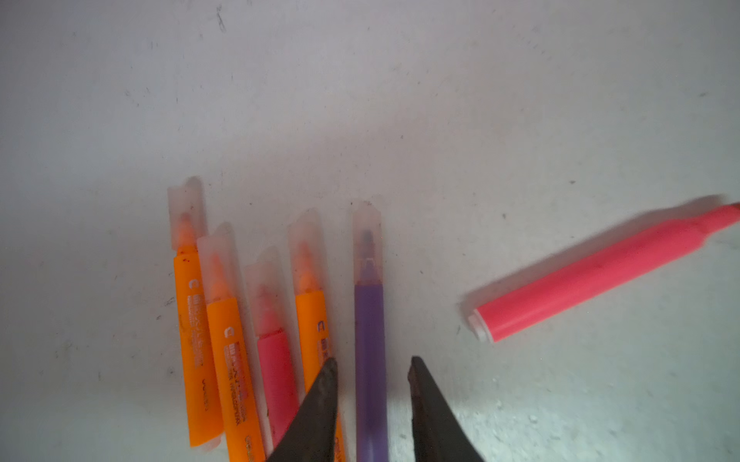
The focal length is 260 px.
<question>How far does the pink pen seen at (674, 238) sit from the gripper fingertips?</question>
<answer>134 millimetres</answer>
<question>I need to point straight at the translucent pen cap seen at (366, 217). How much left/right, how much up/down?</question>
<answer>left 2 millimetres, up 27 millimetres</answer>
<question>How much farther forward along the tool axis is the translucent pen cap seen at (366, 217) than the fingertips?</question>
<answer>71 millimetres</answer>
